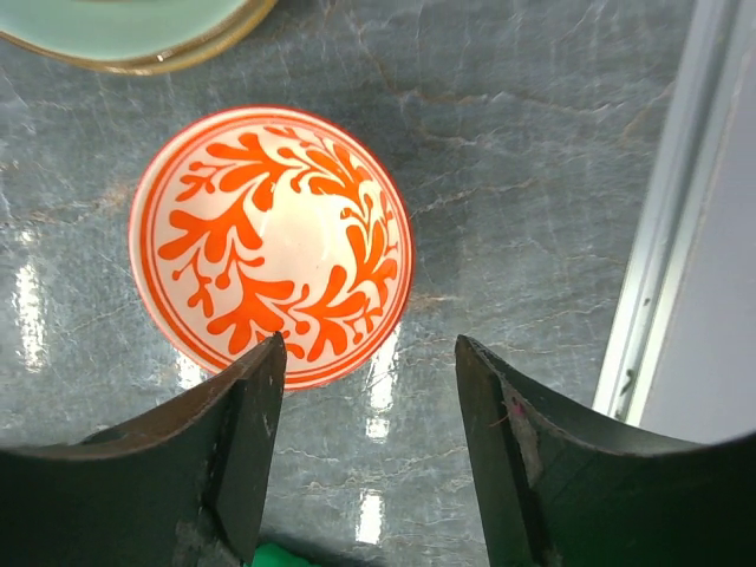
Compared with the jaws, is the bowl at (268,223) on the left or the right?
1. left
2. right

1

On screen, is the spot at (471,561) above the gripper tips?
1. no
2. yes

1

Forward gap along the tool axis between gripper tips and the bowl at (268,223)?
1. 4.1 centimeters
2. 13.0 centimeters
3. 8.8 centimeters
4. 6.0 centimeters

3

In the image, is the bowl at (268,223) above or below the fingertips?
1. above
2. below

1

